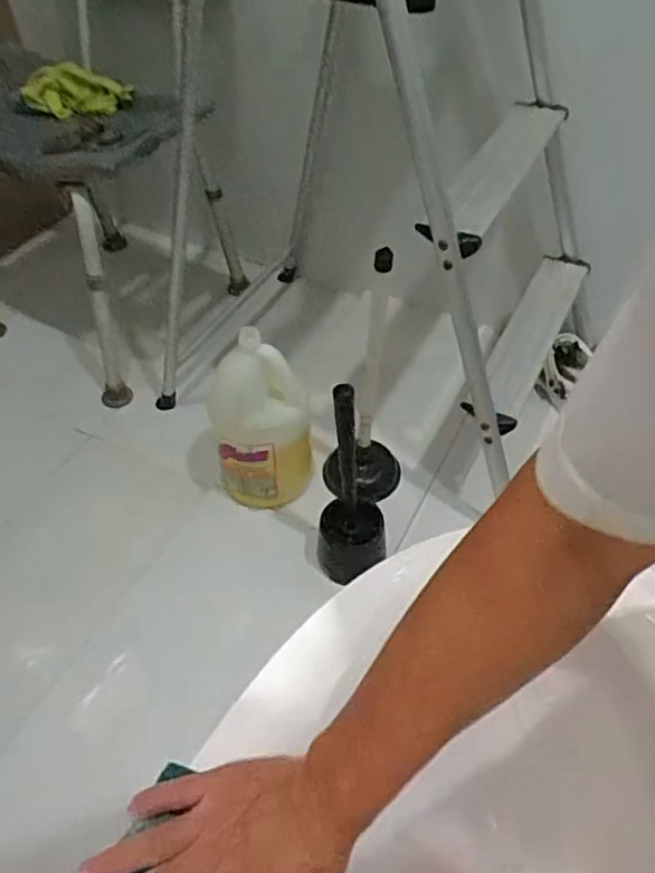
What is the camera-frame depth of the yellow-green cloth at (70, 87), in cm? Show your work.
Opposite edges: (28, 78), (119, 110)
Physical size across the view ≈ 16.3 cm
Size in pixels = sqrt((119 - 28)^2 + (110 - 78)^2) = 96 px
Focal length ≈ 650 px
Depth = focal length * physical size / size in pixels = 650 * 16.3 / 96 = 110.4 cm
